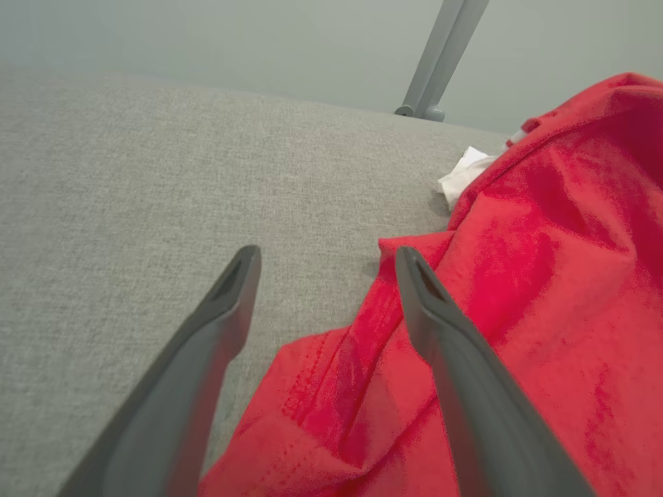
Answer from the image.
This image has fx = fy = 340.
The depth at pixel column 420, row 217 is 0.206 m.
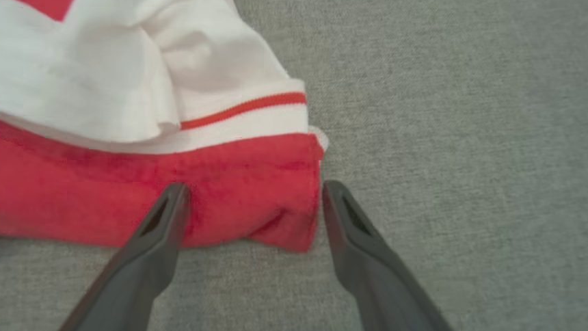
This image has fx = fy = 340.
The depth at pixel column 523, row 247 is 0.122 m.
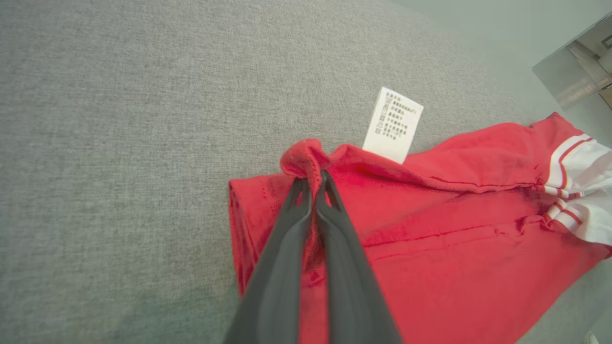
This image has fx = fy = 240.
The depth at pixel column 363, row 110 is 0.177 m.
